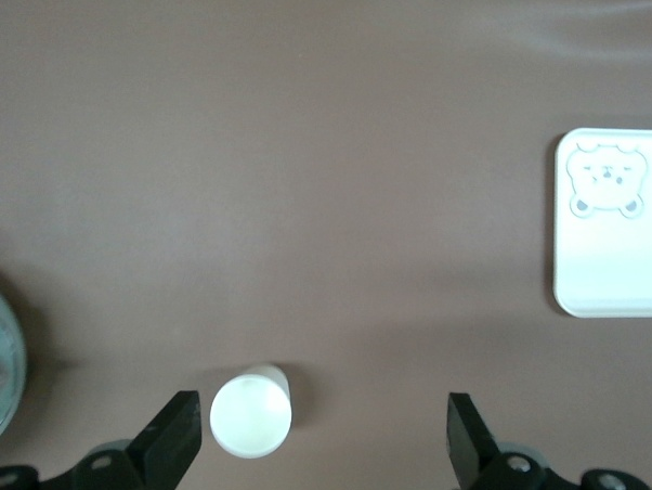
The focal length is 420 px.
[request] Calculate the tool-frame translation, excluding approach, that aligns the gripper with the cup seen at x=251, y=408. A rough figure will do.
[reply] Left: 8 cm, down: 10 cm
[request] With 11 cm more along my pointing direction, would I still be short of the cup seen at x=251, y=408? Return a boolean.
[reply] True
